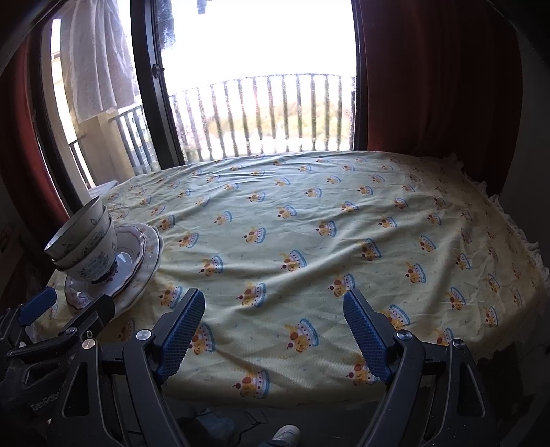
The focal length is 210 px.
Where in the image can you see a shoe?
(285,435)

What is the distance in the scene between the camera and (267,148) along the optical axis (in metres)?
0.79

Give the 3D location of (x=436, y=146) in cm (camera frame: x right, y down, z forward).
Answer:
(54.8, -29.9, 50.7)

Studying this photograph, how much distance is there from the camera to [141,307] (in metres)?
0.25

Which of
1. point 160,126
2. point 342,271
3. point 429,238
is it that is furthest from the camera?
point 160,126

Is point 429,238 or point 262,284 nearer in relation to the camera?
point 262,284

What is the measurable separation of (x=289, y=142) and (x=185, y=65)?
1.718ft

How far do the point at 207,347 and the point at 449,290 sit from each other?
0.34 metres

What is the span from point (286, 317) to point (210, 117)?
0.77 m

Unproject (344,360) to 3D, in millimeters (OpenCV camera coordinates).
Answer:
(74, 130, 184)

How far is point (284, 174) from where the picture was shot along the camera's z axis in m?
0.50

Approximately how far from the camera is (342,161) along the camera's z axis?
541 millimetres

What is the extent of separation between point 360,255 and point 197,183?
421mm

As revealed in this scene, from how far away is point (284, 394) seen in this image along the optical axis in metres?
0.17

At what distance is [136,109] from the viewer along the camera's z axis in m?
1.70

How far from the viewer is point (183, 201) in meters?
0.44

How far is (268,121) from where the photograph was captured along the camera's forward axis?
722 millimetres

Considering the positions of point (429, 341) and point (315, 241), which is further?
point (315, 241)
